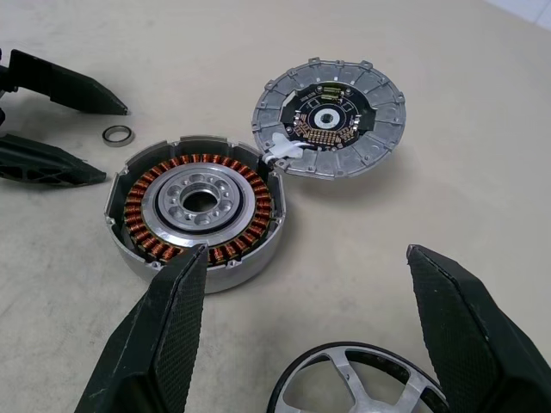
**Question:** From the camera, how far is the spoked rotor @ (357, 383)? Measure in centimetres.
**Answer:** Roughly 13.4 cm from the viewpoint.

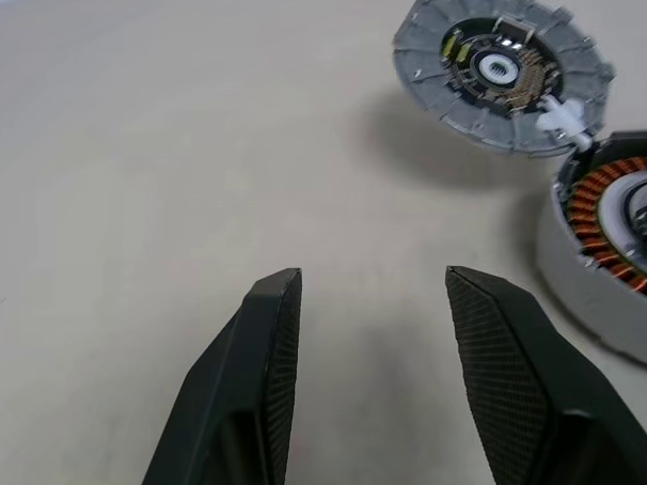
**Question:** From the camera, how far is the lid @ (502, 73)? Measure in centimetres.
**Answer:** Roughly 16.6 cm from the viewpoint.

